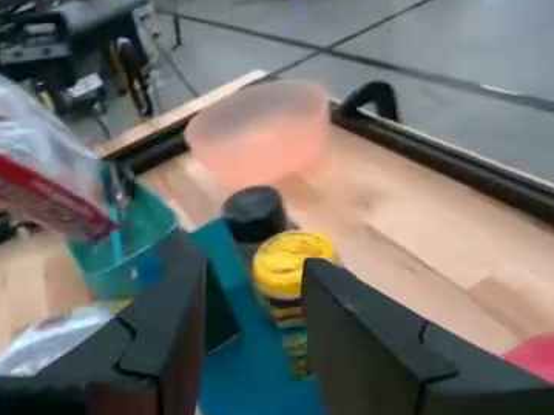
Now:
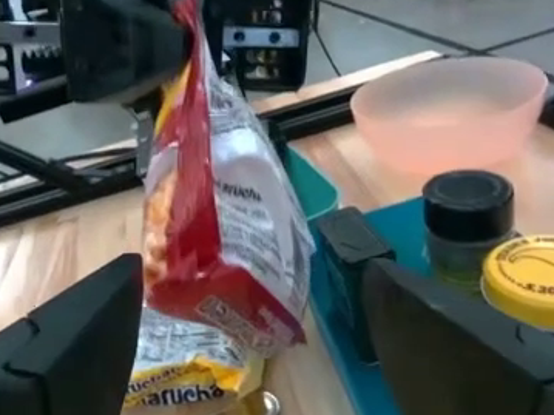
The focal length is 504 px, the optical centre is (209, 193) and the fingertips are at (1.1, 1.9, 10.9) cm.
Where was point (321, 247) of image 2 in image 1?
[160, 267]
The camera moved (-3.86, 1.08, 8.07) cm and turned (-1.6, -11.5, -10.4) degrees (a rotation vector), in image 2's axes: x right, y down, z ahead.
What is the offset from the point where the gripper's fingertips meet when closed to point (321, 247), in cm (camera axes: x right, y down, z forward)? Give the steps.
Match in image 1: (160, 267)
Lens distortion: small
With the camera's turn undone = (160, 267) rotated by (1.6, 11.5, 10.4) degrees = (250, 252)
Disparity in x = 250 − 321 = -71 px
Pixels from centre = 250 − 209 = 41 px
Depth = (focal length × move right − pixels from centre × move ahead) ÷ disparity = (504 × (-3.86) − 41 × 8.07) ÷ (-71) = (-1945.44 − 330.87) ÷ (-71) = -2276.31 ÷ (-71) = 32.1 cm
Right of the camera = (x − centre x) × depth ÷ focal length = (321 − 209) × 32.1 ÷ 504 = 7.1 cm
Down from the camera = (y − centre y) × depth ÷ focal length = (247 − 193) × 32.1 ÷ 504 = 3.4 cm
Offset = (right, down, depth) − fingertips = (7.1, 3.4, 32.1) − (1.1, 1.9, 10.9) = (6.0, 1.5, 21.2) cm
Between the fingers? no
